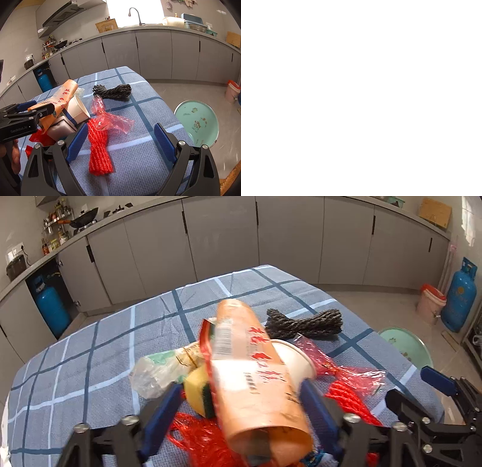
1. Work out how far the checked tablecloth at pixel [135, 150] is from the camera's viewpoint. Round it.
The checked tablecloth at pixel [135, 150] sits about 14 cm away.
2. In this image, is the white paper cup at pixel [78, 108] over 41 cm away from the camera?
No.
3. What's the depth to the spot at [83, 73]? Round it.
Somewhere near 138 cm.
4. What distance separates the spot at [161, 91] from the camera? Round it.
107 cm or so.
